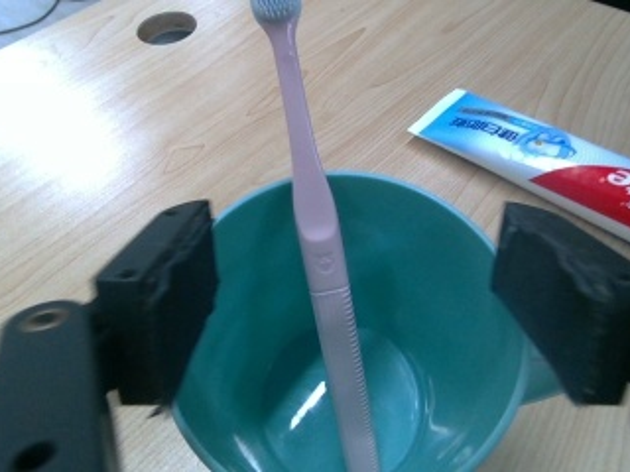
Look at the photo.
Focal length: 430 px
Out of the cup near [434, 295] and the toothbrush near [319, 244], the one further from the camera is the cup.
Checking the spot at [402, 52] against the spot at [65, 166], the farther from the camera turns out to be the spot at [402, 52].
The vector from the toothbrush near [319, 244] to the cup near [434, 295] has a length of 52 mm.
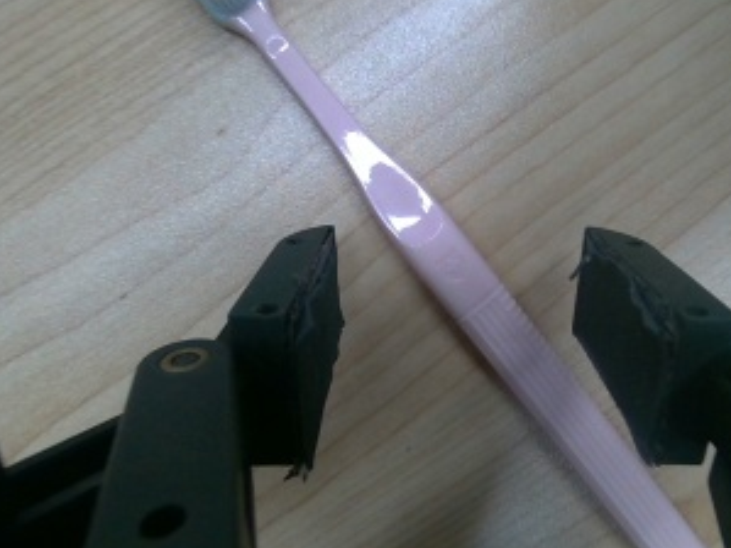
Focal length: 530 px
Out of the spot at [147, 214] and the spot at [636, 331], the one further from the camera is the spot at [147, 214].
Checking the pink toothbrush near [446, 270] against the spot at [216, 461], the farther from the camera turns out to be the pink toothbrush near [446, 270].
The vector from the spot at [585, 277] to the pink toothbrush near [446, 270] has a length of 29 mm.
